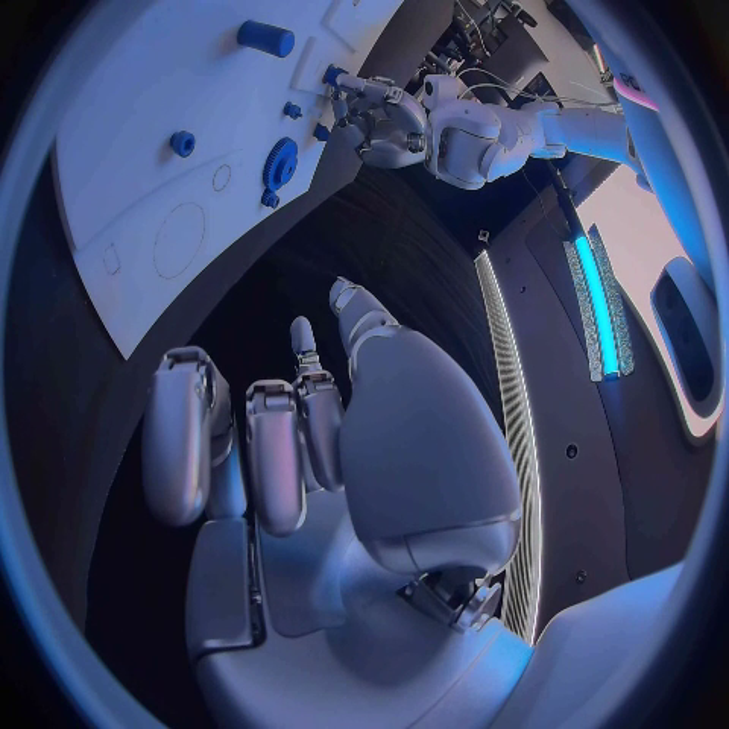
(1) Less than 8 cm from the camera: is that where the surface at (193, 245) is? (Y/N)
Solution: N
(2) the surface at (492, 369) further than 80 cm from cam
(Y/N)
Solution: Y
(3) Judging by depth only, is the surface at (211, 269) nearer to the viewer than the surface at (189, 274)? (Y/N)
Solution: N
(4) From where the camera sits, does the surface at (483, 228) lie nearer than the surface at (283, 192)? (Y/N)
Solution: N
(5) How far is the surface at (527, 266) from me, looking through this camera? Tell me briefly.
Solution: Looks like 144.8 cm.
